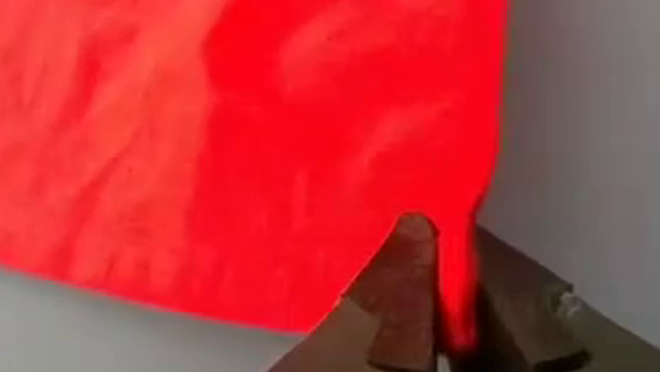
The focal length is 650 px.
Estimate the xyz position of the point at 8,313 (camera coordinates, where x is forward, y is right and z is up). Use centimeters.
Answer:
(17.2, -8.2, -3.2)

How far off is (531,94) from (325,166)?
4.9 cm

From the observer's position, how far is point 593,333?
0.211 ft

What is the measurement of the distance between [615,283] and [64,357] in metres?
0.129

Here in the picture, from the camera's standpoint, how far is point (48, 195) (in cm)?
17.1

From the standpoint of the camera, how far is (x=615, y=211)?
0.130m

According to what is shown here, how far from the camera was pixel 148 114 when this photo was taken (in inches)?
6.44

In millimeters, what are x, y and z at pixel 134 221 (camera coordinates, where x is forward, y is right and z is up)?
(162, -48, -8)

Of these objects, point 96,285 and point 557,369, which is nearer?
point 557,369

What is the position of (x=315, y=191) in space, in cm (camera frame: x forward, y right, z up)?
(14.8, -0.3, -0.1)

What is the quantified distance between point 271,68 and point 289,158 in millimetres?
23

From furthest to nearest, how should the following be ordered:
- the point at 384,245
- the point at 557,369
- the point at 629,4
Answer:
the point at 629,4
the point at 384,245
the point at 557,369

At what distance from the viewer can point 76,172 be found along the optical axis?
16.9 cm

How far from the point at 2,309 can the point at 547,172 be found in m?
0.140

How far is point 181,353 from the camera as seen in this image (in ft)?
0.509

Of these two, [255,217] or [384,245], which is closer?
[384,245]

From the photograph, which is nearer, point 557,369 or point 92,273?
point 557,369

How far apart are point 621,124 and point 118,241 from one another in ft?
0.396

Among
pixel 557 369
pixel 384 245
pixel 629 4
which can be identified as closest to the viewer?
pixel 557 369

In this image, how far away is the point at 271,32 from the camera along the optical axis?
156 mm

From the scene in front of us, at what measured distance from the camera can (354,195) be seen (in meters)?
0.145

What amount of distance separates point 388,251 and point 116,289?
0.096 metres

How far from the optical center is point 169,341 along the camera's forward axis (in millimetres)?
157
